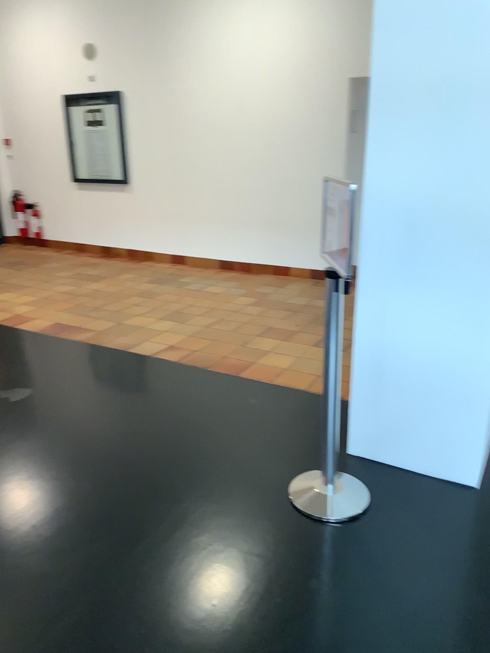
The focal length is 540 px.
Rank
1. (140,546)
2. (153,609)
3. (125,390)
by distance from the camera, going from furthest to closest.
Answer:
1. (125,390)
2. (140,546)
3. (153,609)

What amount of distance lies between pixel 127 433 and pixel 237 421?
0.61m

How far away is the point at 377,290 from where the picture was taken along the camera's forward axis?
243 cm

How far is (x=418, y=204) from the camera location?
88.1 inches

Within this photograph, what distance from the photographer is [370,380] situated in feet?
8.46

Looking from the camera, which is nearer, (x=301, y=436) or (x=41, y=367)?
(x=301, y=436)

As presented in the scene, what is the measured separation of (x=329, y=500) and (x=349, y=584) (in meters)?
0.41

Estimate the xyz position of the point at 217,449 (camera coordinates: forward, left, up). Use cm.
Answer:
(281, 14, -67)

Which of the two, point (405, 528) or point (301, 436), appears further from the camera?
point (301, 436)

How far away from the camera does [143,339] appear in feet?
14.3

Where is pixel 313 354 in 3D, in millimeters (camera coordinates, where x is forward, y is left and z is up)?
(4016, -518, -261)

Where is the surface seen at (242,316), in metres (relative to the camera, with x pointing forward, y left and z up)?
(4.90, 0.01, 0.03)

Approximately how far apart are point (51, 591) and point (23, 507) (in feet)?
1.76

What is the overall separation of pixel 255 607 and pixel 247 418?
1.34 m

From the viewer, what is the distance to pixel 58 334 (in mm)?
4449

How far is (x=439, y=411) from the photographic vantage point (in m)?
2.44

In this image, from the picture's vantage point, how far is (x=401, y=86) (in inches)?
84.7

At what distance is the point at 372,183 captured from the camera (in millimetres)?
2309

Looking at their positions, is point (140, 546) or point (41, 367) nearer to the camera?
point (140, 546)

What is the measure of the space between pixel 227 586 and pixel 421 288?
1.42 metres

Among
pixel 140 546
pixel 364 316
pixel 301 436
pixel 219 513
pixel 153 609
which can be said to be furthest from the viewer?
pixel 301 436

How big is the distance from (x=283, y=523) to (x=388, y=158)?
5.18 ft

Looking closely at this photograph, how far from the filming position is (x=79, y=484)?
2.51 m
